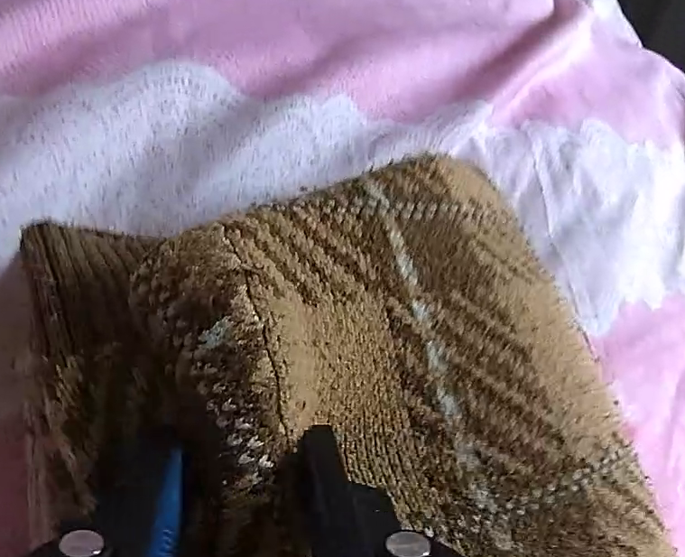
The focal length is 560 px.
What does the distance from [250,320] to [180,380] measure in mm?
20

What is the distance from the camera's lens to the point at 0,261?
0.15 metres

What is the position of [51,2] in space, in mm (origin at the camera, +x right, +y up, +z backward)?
(-122, 126, -199)

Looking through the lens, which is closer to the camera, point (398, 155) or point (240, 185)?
point (240, 185)

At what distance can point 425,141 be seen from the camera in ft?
0.85

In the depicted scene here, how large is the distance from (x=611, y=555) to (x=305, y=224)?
13.0 cm

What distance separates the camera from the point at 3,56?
178 mm

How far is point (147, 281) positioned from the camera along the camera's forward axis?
11.9cm

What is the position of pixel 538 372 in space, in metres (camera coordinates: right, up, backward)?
(0.058, -0.026, -0.153)

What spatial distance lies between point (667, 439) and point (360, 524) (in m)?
0.29

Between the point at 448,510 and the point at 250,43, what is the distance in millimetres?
209

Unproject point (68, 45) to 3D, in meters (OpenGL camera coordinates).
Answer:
(-0.109, 0.099, -0.195)

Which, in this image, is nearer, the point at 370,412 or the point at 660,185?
the point at 370,412

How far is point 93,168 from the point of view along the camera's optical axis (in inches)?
6.76

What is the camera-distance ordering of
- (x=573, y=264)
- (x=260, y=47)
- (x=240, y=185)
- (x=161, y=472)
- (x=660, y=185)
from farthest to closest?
(x=660, y=185)
(x=573, y=264)
(x=260, y=47)
(x=240, y=185)
(x=161, y=472)

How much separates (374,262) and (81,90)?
126 mm

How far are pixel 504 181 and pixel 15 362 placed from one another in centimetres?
25.0

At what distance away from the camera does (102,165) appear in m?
0.17

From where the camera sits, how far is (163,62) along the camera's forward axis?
0.666 ft

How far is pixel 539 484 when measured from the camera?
13.5 centimetres

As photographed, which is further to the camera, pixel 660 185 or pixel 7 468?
pixel 660 185

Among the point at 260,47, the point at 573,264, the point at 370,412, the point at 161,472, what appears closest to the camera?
the point at 161,472

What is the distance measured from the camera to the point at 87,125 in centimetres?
17.5
